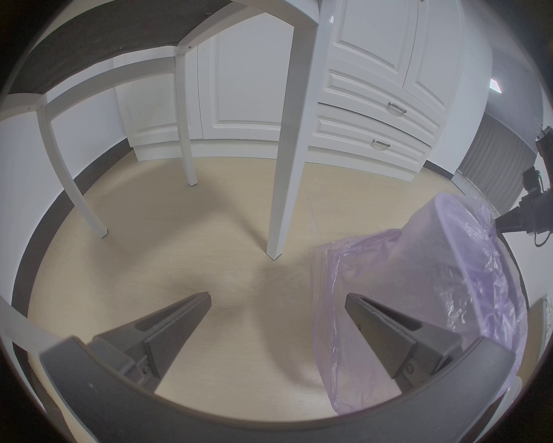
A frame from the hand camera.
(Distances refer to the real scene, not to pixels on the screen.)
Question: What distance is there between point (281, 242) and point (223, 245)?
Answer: 135 mm

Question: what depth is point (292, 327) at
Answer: 223 mm

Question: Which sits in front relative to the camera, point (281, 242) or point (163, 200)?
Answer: Point (281, 242)

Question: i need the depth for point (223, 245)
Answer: 320 mm

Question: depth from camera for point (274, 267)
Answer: 298 mm

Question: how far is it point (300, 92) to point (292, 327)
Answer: 318 mm

